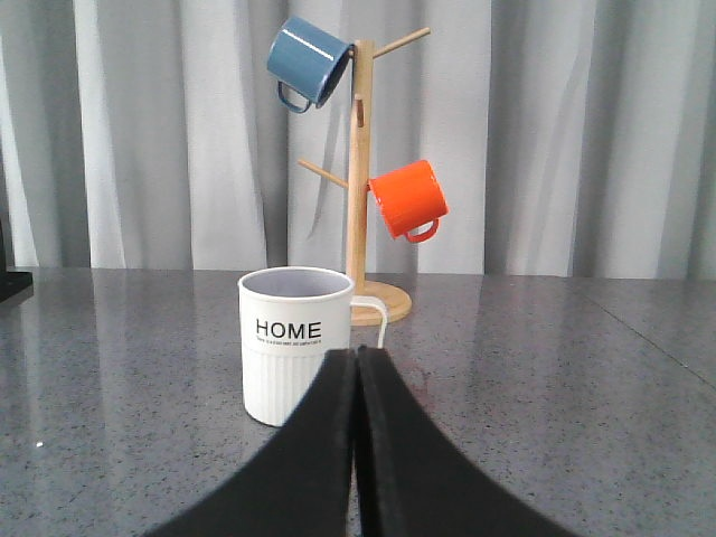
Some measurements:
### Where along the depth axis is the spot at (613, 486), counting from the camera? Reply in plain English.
Along the camera's viewing axis, the spot at (613, 486) is 0.336 m out.

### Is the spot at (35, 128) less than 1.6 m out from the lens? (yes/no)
Yes

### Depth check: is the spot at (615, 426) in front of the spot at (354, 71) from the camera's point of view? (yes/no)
Yes

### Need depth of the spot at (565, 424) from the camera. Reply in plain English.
The image puts the spot at (565, 424) at a depth of 0.402 m.

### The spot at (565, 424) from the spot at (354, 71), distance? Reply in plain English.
distance from the spot at (565, 424) to the spot at (354, 71) is roughly 0.391 m

